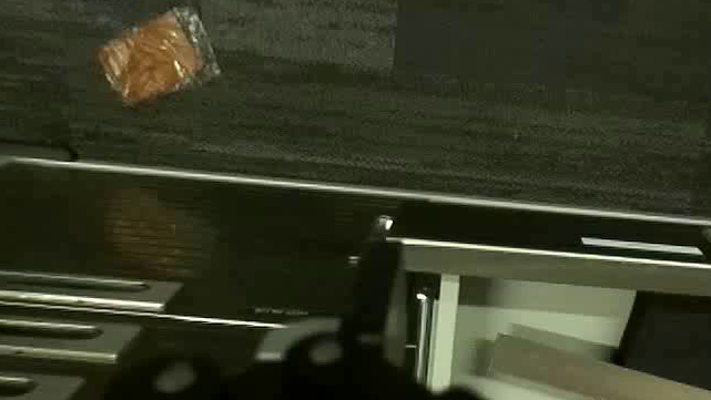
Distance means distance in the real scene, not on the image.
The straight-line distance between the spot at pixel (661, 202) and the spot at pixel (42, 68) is 1.07 m.
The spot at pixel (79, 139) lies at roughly 1.48 m from the camera.
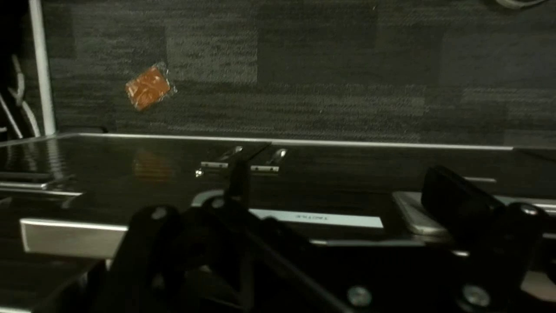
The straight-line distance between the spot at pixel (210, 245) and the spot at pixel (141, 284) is 0.04 m.
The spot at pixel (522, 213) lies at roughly 0.11 m from the camera.
